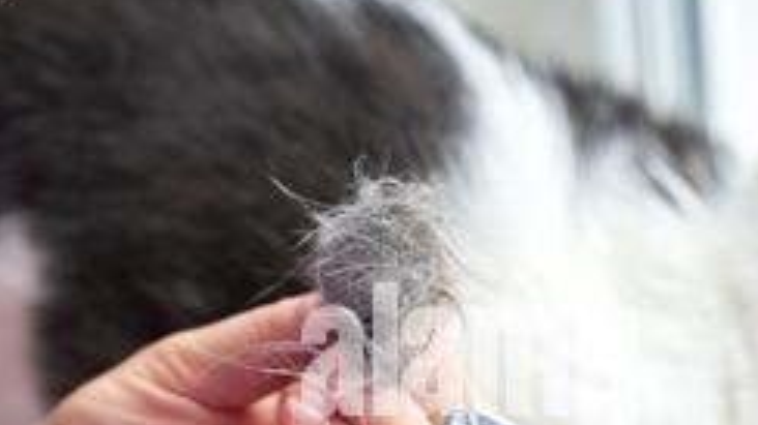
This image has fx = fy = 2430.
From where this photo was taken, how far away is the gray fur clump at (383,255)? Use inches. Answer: About 21.9 inches.
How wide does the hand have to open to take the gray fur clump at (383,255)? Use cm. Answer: About 4.4 centimetres.
